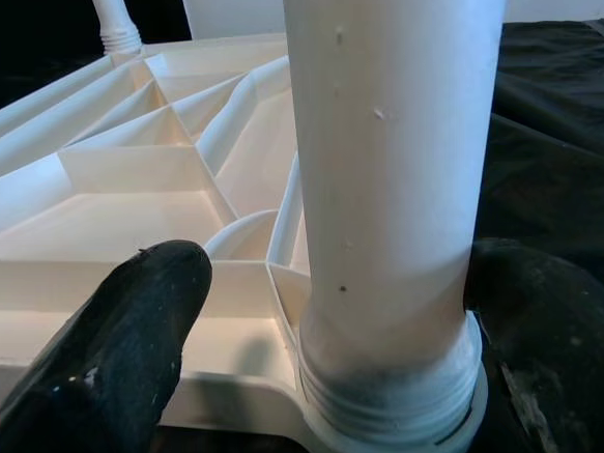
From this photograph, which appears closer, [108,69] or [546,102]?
[546,102]

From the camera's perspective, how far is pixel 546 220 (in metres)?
0.17

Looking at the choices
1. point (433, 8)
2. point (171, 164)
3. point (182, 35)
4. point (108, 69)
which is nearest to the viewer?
point (433, 8)

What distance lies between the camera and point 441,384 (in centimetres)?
9.4

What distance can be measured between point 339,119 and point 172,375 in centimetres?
5.5

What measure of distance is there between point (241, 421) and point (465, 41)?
10.8 centimetres

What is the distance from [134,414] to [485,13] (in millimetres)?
83

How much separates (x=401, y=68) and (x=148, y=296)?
0.06m

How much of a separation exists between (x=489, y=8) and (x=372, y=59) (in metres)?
0.02

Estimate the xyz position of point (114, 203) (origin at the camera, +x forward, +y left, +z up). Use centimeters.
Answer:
(23.5, 10.7, 1.3)

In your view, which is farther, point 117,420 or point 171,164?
point 171,164

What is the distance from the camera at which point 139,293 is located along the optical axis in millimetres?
71

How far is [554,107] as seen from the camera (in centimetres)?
27.6

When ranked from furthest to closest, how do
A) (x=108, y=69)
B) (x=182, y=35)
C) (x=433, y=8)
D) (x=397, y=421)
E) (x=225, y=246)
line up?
(x=182, y=35), (x=108, y=69), (x=225, y=246), (x=397, y=421), (x=433, y=8)

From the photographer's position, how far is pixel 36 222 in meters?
0.22

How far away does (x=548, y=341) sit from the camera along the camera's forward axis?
68mm

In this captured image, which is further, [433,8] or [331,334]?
[331,334]

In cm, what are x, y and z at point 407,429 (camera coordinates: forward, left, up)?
(9.4, -2.4, -4.5)

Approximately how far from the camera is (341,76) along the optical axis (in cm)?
6.6

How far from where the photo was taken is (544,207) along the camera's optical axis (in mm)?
175

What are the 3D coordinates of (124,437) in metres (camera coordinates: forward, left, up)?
(0.063, 0.027, -0.032)

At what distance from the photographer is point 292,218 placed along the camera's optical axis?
0.18 m

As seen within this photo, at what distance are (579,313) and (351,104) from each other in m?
0.05
